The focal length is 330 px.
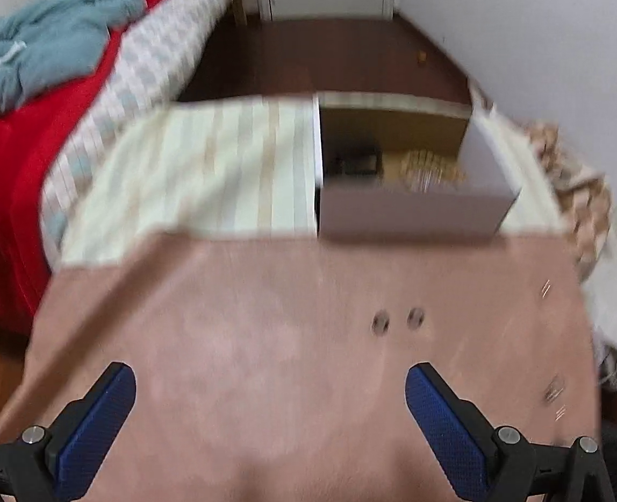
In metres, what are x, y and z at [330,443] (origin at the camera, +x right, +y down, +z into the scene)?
(0.019, 0.133, 0.202)

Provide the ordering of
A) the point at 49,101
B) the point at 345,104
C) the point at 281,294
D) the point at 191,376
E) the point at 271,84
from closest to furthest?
the point at 191,376 < the point at 281,294 < the point at 345,104 < the point at 49,101 < the point at 271,84

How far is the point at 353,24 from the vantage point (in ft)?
5.759

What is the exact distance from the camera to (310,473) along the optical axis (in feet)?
0.622

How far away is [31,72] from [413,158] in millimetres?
716

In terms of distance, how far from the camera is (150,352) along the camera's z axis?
0.233 m

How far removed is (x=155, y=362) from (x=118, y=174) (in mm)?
244

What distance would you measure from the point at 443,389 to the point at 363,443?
5.71 inches

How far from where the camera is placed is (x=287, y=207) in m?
0.316

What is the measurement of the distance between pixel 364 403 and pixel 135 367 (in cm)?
18.1

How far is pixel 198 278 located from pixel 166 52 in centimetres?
56.9

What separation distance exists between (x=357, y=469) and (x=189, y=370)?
0.476 feet

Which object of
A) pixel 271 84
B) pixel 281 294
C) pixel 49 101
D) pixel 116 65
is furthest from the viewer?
pixel 271 84

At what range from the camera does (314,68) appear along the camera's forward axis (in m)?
1.369

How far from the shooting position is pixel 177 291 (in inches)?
10.41

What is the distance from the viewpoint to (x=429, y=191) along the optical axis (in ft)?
0.792

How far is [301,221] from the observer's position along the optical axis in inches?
12.08

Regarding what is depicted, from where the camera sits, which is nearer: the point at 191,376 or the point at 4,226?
the point at 191,376

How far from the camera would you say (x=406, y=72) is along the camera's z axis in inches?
53.56

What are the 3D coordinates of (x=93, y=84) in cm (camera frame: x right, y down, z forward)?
(-36.5, -30.3, 43.4)

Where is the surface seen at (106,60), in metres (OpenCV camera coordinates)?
(-0.387, -0.392, 0.486)

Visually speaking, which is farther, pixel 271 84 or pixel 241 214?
pixel 271 84

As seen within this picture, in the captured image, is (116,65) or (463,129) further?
(116,65)
